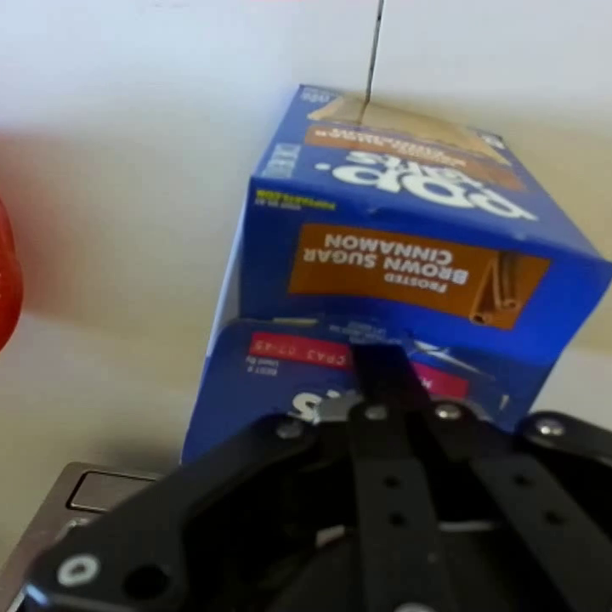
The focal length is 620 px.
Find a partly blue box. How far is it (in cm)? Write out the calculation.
Pixel: (405, 235)
Edges: (231, 258), (566, 343)
Apparent size = √((566 − 231)² + (343 − 258)²) = 346 px
Physical size ≈ 8.6 cm
Distance = focal length × physical size / apparent size = 620 × 8.6 / 346 = 15.4 cm
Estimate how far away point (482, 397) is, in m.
0.167
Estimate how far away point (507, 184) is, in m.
0.190
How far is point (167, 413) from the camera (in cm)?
36.3
